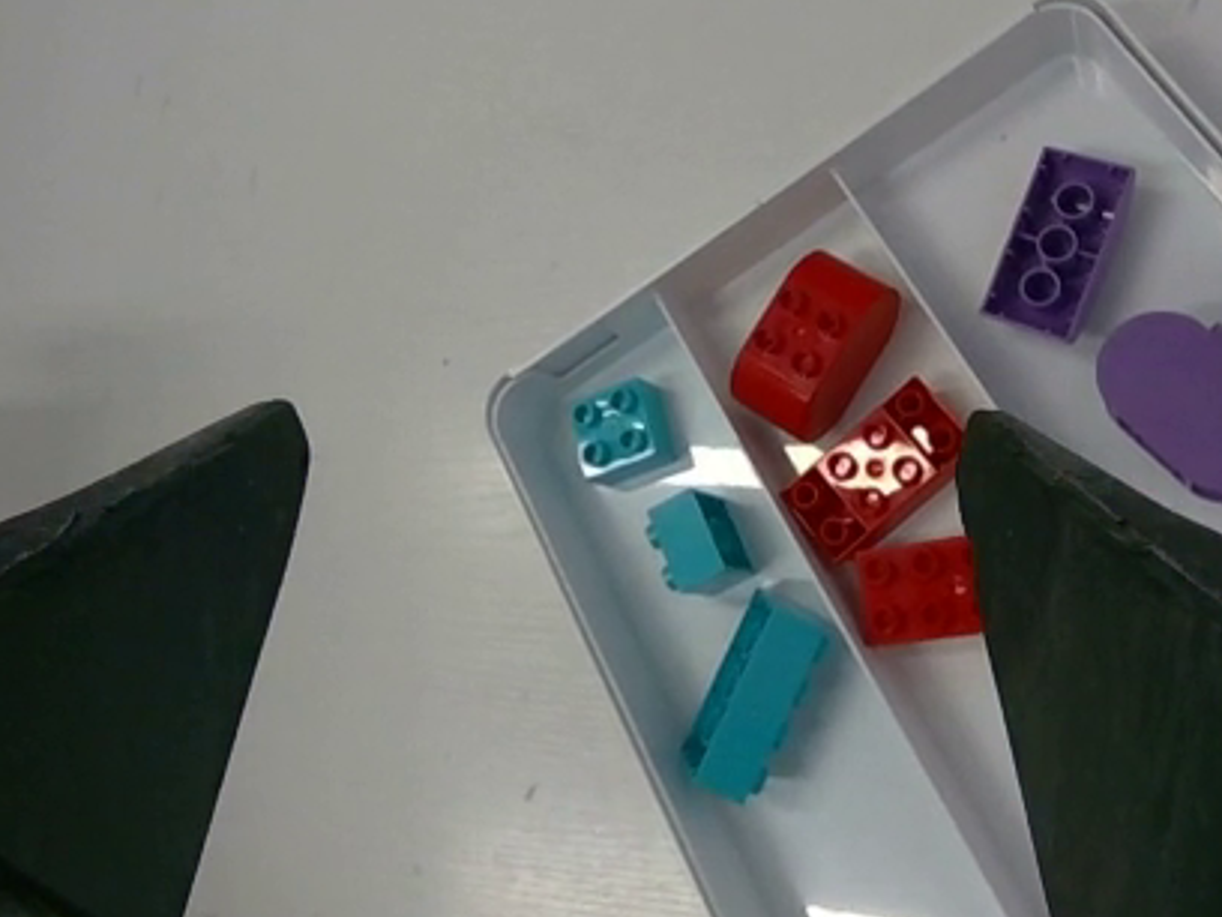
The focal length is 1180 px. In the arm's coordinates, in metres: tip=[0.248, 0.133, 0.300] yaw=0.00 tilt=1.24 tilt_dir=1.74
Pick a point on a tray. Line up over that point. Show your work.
Tray: at (873, 888)
Going straight down, the gripper lands at: (1028, 593)
Gap right in the image ~ -0.056 m
Gap up in the image ~ -0.092 m
Image right, in the arm's axes = (cos(yaw), sin(yaw)) = (cos(0.00), sin(0.00)) = (1.000, 0.000)
Image up, in the arm's axes = (-sin(yaw), cos(yaw)) = (0.000, 1.000)
Move = gap right * image right + gap up * image up = -0.056 * (1.000, 0.000) + (-0.092) * (0.000, 1.000) = (-0.056, -0.092) m
New position = tip + move = (0.248, 0.133) + (-0.056, -0.092) = (0.192, 0.041) m
Length of the move = sqrt((-0.056)**2 + (-0.092)**2) = 0.108 m
Lined up before the move (within 0.02 m)? 0.108 >= 0.02, so no
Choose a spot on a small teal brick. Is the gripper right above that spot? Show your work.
Small teal brick: at (621, 424)
Going straight down, the gripper lands at: (1028, 593)
Gap right in the image ~ -0.138 m
Gap up in the image ~ 0.064 m
Image right, in the arm's axes = (cos(yaw), sin(yaw)) = (cos(0.00), sin(0.00)) = (1.000, 0.000)
Image up, in the arm's axes = (-sin(yaw), cos(yaw)) = (0.000, 1.000)
Move = gap right * image right + gap up * image up = -0.138 * (1.000, 0.000) + 0.064 * (0.000, 1.000) = (-0.138, 0.064) m
New position = tip + move = (0.248, 0.133) + (-0.138, 0.064) = (0.110, 0.197) m
Length of the move = sqrt((-0.138)**2 + 0.064**2) = 0.152 m
Lined up (within 0.02 m)? 0.152 >= 0.02, so no
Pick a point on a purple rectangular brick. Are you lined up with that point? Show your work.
Purple rectangular brick: at (1073, 208)
Going straight down, the gripper lands at: (1028, 593)
Gap right in the image ~ 0.030 m
Gap up in the image ~ 0.127 m
Image right, in the arm's axes = (cos(yaw), sin(yaw)) = (cos(0.00), sin(0.00)) = (1.000, 0.000)
Image up, in the arm's axes = (-sin(yaw), cos(yaw)) = (0.000, 1.000)
Move = gap right * image right + gap up * image up = 0.030 * (1.000, 0.000) + 0.127 * (0.000, 1.000) = (0.030, 0.127) m
New position = tip + move = (0.248, 0.133) + (0.030, 0.127) = (0.278, 0.260) m
Length of the move = sqrt(0.030**2 + 0.127**2) = 0.130 m
Lined up (within 0.02 m)? 0.130 >= 0.02, so no
